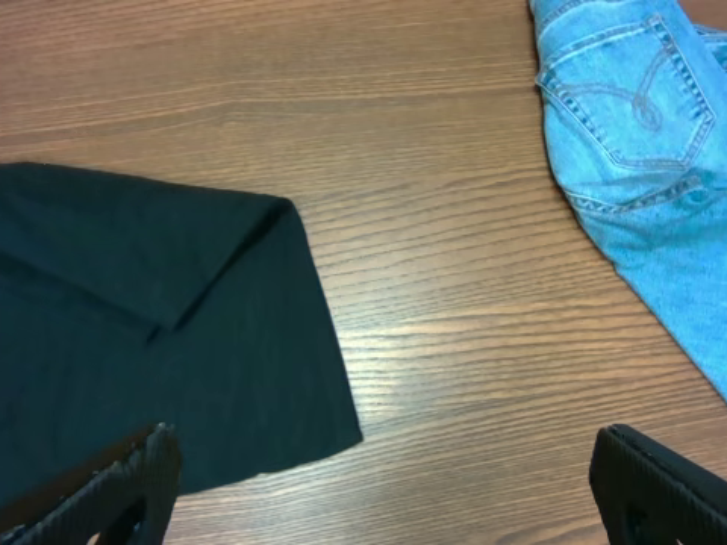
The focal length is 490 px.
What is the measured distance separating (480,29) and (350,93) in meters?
0.15

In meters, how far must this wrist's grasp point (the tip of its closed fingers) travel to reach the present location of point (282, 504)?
0.30

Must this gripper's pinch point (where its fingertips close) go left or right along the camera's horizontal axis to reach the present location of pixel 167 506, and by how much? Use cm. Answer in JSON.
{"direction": "left", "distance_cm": 4.1}

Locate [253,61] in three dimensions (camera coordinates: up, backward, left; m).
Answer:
(0.200, -0.468, 0.103)

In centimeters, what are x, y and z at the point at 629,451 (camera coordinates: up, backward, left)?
(-3.0, -7.9, -4.4)

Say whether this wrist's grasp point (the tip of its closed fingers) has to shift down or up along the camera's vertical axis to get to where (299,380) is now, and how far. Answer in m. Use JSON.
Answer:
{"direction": "down", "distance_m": 0.049}

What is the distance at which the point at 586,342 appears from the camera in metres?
0.39

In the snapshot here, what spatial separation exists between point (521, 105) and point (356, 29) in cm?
17.6

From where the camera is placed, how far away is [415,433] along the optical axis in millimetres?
368

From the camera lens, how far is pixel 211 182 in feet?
1.42

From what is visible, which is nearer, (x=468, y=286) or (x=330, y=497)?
(x=330, y=497)

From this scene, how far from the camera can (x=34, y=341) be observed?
1.286 feet

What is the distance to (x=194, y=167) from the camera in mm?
436

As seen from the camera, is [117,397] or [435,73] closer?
[117,397]

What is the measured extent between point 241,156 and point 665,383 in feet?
1.31

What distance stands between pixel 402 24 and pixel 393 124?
0.11 metres

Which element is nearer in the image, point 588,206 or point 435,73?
point 588,206

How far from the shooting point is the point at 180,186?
42.9 cm

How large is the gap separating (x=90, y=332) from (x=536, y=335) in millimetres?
354

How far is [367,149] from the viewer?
439mm

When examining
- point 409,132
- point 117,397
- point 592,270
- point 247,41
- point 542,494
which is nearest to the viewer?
point 542,494

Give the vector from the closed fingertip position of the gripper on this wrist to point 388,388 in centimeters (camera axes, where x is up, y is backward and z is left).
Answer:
(-5.5, -28.3, -1.6)

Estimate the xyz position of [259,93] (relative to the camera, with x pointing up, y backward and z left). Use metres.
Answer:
(0.166, -0.457, 0.095)

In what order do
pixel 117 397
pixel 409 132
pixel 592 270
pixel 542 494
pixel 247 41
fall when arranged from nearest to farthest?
1. pixel 542 494
2. pixel 117 397
3. pixel 592 270
4. pixel 409 132
5. pixel 247 41

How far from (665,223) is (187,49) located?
450 millimetres

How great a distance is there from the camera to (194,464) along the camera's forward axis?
365mm

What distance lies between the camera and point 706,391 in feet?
1.23
